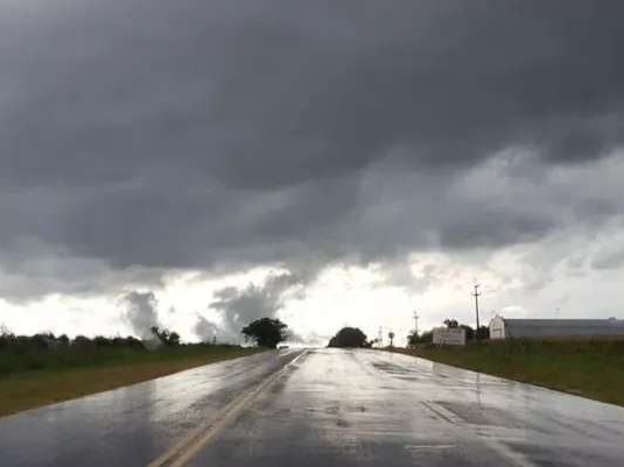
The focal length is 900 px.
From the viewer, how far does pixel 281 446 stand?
14.2m

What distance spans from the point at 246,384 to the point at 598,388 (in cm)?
1258

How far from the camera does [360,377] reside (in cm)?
3788

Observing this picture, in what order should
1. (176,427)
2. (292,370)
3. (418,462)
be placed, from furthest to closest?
(292,370) → (176,427) → (418,462)

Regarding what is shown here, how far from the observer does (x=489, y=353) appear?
71222mm

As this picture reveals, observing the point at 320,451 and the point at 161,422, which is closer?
the point at 320,451

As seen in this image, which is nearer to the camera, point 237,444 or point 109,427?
point 237,444

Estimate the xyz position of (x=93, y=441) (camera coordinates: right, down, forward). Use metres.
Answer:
(-3.59, 3.44, 15.06)

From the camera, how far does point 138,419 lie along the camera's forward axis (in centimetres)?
1915

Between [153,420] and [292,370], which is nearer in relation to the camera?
[153,420]

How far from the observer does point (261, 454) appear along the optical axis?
13238mm

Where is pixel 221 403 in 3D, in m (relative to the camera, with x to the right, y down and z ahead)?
(-2.36, 4.42, 23.60)

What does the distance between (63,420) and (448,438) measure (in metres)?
8.46

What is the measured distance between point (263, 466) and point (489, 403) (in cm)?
1305

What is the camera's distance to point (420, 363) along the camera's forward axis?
5938 centimetres

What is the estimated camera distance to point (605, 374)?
38317 millimetres

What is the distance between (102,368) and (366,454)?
134ft

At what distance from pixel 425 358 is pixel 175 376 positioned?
1490 inches

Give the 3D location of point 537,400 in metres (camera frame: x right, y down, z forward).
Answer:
(6.47, 4.79, 25.75)

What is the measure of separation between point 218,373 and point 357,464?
111 ft

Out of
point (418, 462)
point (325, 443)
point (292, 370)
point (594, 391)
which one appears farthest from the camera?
point (292, 370)

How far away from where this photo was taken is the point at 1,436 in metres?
16.4

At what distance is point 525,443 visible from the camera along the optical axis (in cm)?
1481
